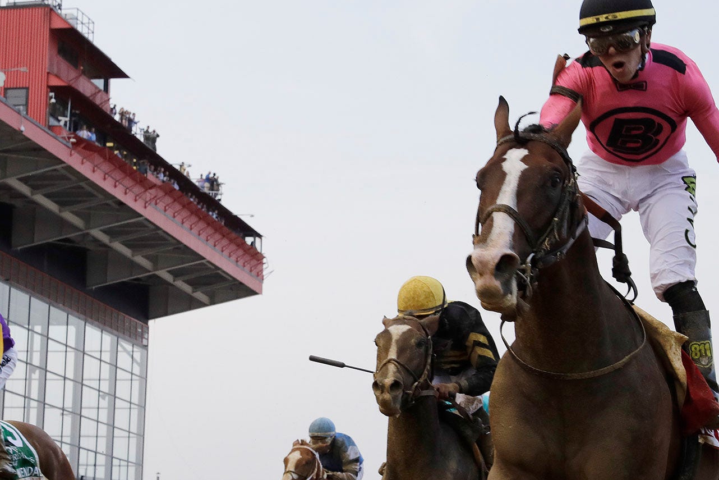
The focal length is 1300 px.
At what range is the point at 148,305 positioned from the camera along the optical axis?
5771 centimetres

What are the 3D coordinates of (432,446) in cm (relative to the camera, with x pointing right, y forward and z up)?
(51, 917, -146)

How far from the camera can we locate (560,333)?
17.9ft

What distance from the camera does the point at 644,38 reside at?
6342 millimetres

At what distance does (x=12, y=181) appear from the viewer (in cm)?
4329

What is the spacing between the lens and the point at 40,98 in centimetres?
5018

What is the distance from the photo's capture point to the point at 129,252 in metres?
51.3

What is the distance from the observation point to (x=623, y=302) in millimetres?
6026

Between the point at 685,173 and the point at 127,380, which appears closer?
the point at 685,173

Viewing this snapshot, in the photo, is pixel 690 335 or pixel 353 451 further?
pixel 353 451

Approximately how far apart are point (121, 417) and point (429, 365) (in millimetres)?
45849

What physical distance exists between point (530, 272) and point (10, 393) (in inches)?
1687

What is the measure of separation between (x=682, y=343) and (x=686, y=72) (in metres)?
1.37

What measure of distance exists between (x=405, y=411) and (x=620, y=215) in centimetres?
264

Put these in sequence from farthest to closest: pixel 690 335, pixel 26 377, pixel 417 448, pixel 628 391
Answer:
1. pixel 26 377
2. pixel 417 448
3. pixel 690 335
4. pixel 628 391

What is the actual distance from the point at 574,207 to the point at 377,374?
3301mm

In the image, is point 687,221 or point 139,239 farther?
point 139,239

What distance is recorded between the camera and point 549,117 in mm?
6001

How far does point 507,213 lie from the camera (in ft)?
16.2

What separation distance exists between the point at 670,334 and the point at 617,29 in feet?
4.72

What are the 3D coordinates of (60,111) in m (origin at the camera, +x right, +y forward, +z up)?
(-11.74, 50.74, 5.05)

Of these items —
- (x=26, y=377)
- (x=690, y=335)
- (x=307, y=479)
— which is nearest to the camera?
(x=690, y=335)

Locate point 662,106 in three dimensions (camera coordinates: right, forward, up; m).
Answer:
(1.50, 6.63, 0.66)
